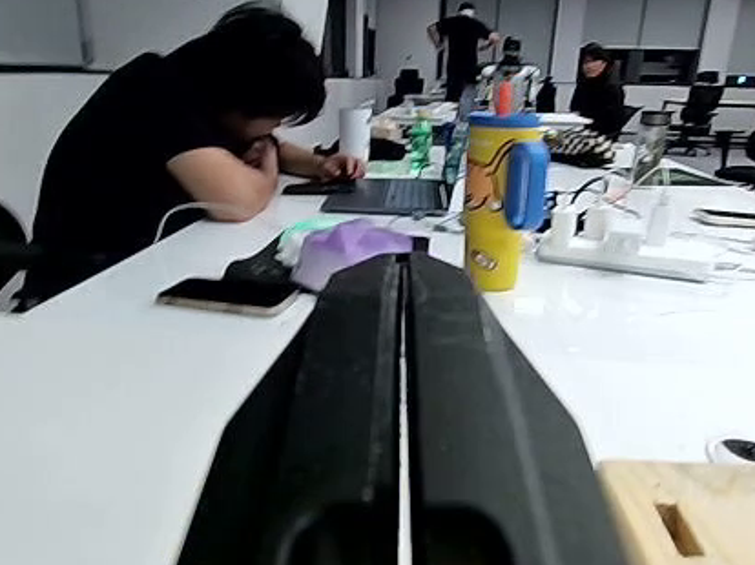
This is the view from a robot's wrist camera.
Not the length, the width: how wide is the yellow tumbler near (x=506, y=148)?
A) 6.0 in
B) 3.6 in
B)

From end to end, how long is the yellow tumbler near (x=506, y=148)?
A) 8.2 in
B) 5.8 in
A)

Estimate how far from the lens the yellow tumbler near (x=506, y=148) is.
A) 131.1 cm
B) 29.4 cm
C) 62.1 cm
C)

